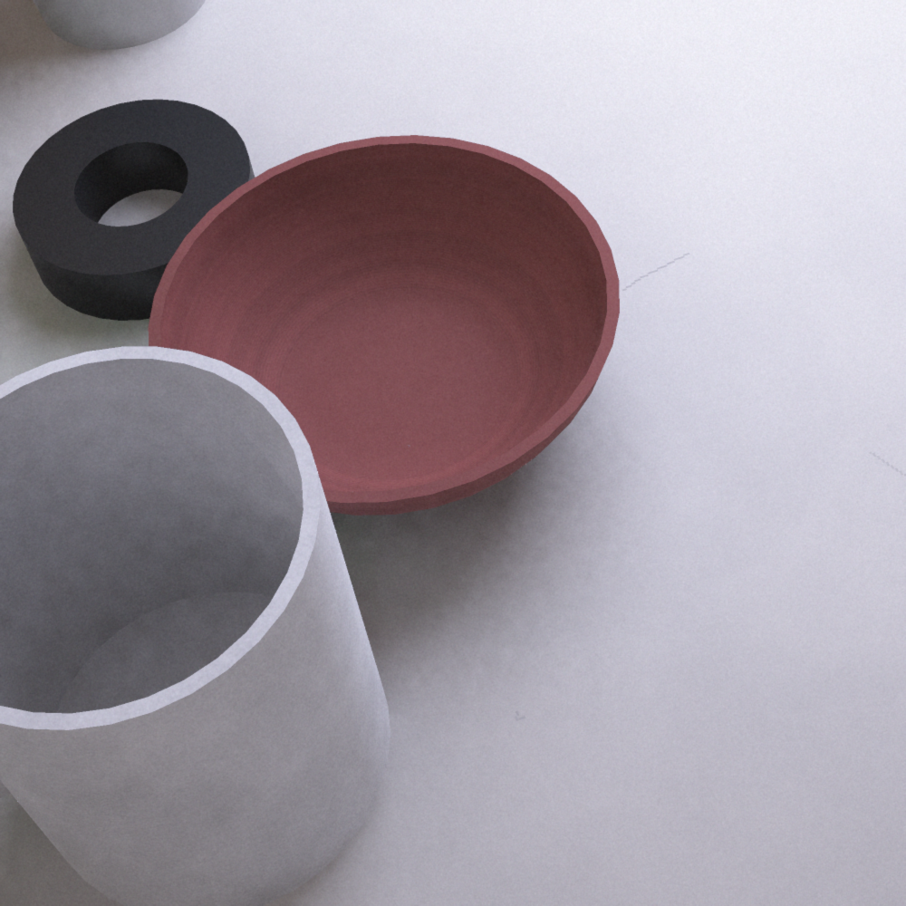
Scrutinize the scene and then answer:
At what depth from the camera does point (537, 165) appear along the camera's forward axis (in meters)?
0.458

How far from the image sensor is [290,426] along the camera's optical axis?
296mm

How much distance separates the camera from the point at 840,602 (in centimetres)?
36.9

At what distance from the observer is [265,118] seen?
1.577 ft

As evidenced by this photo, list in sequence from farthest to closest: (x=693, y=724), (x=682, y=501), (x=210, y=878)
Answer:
1. (x=682, y=501)
2. (x=693, y=724)
3. (x=210, y=878)

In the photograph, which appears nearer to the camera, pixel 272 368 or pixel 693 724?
pixel 693 724

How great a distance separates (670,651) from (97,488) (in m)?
0.133

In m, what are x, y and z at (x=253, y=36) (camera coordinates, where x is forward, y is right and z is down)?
(0.502, -0.063, -0.130)

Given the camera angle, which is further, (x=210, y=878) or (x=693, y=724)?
(x=693, y=724)

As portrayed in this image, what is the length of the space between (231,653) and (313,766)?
52 millimetres

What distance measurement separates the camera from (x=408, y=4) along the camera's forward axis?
50.4 cm

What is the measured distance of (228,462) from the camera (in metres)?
0.333

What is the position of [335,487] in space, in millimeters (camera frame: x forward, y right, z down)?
(390, -29, 8)

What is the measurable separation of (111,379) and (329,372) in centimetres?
10.9

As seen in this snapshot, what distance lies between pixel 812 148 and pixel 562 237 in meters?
0.091

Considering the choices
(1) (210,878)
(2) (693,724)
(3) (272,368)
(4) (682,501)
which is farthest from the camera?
(3) (272,368)

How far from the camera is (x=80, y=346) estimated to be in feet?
1.432

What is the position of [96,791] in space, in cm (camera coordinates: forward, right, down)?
(28.6, -6.3, 6.0)

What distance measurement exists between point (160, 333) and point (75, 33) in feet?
0.521

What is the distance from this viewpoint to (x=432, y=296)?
429 mm

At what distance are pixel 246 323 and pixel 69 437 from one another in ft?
0.336

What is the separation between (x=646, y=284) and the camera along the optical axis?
1.406ft
